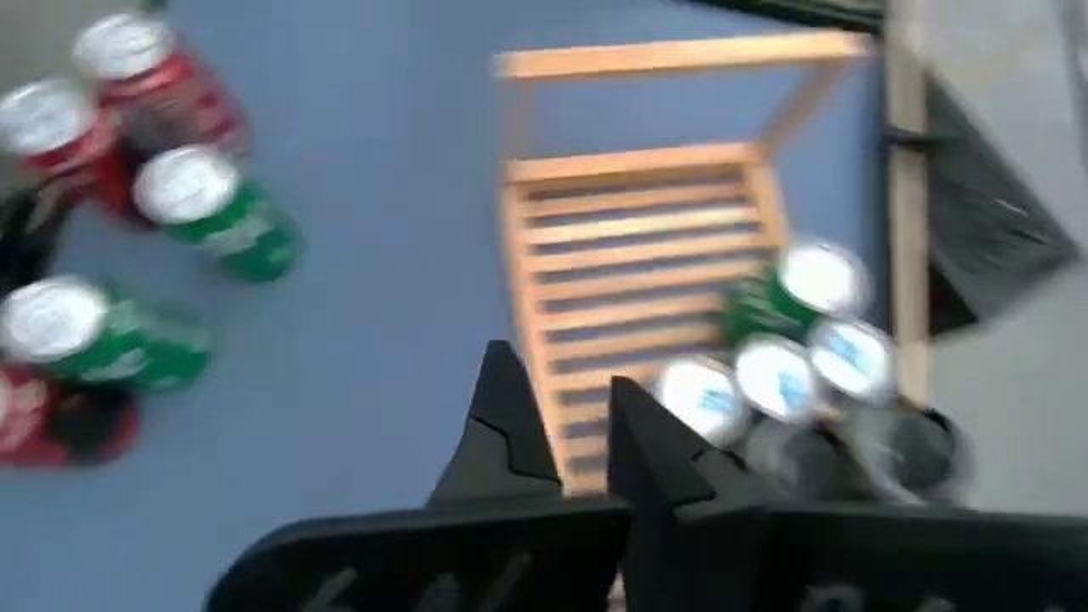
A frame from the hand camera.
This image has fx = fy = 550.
The red Coca-Cola can at [167, 94] is the target; the vertical direction the red cola can at [70, 424] needs to travel in the image is up.
Considering only the image's vertical axis, the way the red Coca-Cola can at [167, 94] lies from the green can at [194, 194] is up.
For the red Coca-Cola can at [167, 94] to be centred across the width of the image, it must move to the right.
The direction the green can at [194, 194] must move sideways to be horizontally centred in the image is right.
